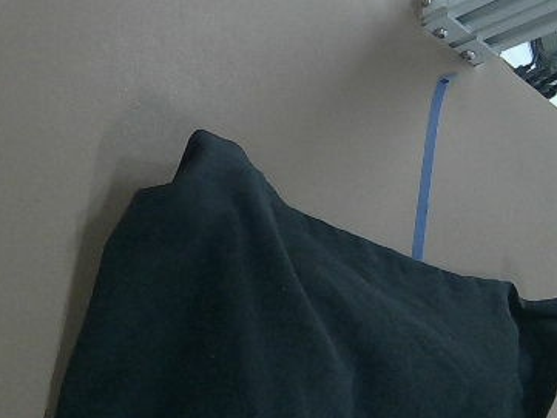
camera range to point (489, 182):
55.0 cm.
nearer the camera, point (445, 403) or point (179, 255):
Point (179, 255).
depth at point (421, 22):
52.5 cm.
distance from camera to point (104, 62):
35.2 cm.
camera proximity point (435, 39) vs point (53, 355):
Point (53, 355).
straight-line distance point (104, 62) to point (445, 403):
28.7 cm.
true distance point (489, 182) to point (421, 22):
12.9 cm.
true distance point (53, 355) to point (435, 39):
36.1 cm.
